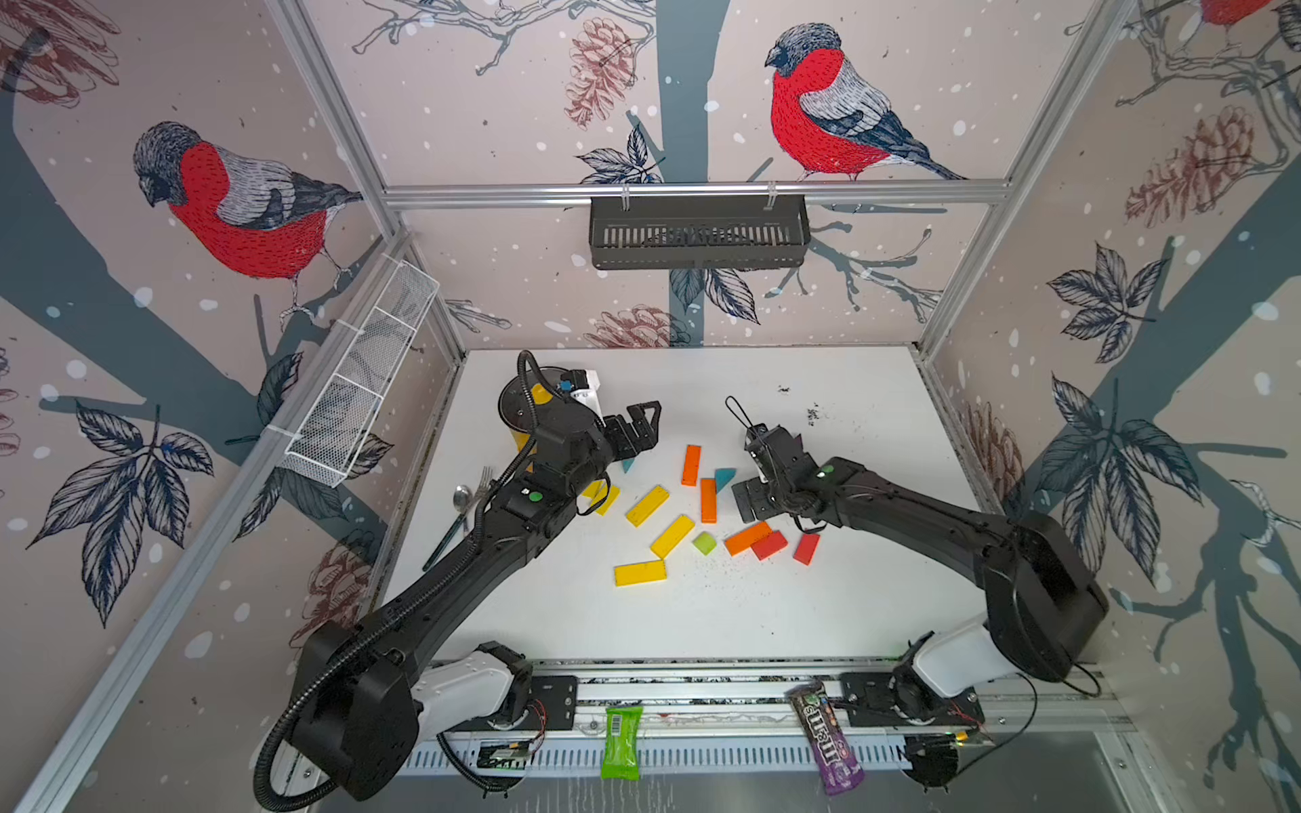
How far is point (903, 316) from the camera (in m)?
1.211
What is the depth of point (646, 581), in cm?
86.7
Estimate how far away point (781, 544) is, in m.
0.905
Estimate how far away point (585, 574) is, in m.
0.879
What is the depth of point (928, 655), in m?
0.626
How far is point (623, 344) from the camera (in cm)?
126.5
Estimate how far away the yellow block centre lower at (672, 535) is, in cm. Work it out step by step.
Opposite edges: (653, 553), (690, 517)
Physical size ≈ 9.6 cm
Apparent size = √((690 − 653)² + (553 − 517)²) = 52 px
Focal length ≈ 490 px
Distance from the camera = focal length × physical size / apparent size = 490 × 9.6 / 52 = 90.5 cm
